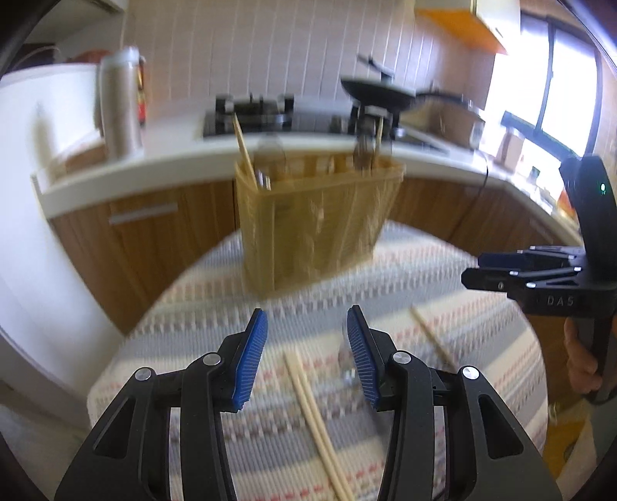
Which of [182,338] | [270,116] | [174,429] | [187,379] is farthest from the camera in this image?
[270,116]

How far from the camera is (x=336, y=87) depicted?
0.83m

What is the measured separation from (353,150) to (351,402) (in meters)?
0.28

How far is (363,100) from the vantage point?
0.64 meters

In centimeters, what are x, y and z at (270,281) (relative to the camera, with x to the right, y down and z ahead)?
(-4.2, 2.7, 25.5)

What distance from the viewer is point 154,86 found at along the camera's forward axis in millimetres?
558

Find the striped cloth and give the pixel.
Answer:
(504, 367)

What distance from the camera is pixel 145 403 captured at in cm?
5.1

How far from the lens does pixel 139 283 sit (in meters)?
0.43

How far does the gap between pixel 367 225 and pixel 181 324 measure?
24.6 cm

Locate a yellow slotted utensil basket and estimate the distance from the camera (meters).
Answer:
[316, 220], 0.223 meters

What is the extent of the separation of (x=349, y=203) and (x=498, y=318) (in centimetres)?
31.7

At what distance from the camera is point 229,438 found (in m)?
0.15

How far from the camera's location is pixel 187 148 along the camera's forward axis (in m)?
0.33

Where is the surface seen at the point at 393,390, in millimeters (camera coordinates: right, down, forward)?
(28, 45, 67)

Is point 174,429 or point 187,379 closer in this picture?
point 187,379

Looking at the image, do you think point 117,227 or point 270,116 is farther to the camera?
point 270,116

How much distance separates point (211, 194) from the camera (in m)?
0.38

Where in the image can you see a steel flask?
(119,103)

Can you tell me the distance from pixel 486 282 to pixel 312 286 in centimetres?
20.2
